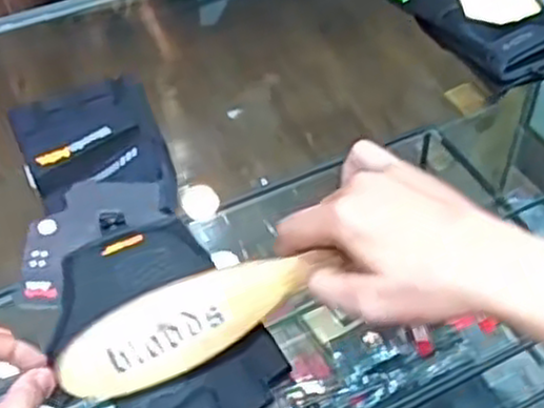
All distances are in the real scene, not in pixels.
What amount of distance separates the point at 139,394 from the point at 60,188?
175mm

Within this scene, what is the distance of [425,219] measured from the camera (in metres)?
0.417

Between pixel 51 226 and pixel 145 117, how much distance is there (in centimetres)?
11.5

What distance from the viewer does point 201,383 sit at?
45.6 cm

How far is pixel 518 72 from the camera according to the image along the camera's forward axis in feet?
1.991

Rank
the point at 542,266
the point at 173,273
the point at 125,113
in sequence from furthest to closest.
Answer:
the point at 125,113 → the point at 173,273 → the point at 542,266

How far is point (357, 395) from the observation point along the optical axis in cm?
109.4

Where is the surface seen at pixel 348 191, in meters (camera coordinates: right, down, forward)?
(0.043, -0.006, 0.426)

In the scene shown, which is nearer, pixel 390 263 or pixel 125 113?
pixel 390 263

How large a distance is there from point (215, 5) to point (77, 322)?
180.9 cm

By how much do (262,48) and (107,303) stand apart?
2073mm

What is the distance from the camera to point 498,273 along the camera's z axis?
1.307ft

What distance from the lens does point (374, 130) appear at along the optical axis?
239.7 cm

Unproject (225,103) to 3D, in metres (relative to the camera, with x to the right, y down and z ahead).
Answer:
(-0.147, -0.326, 2.629)

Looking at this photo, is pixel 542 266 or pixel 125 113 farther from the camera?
pixel 125 113

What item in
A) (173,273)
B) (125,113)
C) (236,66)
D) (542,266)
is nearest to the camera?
(542,266)

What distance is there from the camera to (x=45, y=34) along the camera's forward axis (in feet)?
8.343

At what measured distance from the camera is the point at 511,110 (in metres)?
1.206

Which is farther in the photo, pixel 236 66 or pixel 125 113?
pixel 236 66

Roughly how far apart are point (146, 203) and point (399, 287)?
0.707ft

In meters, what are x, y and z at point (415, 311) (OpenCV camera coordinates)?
(0.076, 0.057, 0.401)

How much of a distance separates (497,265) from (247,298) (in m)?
0.146

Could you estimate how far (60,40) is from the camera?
8.481 ft
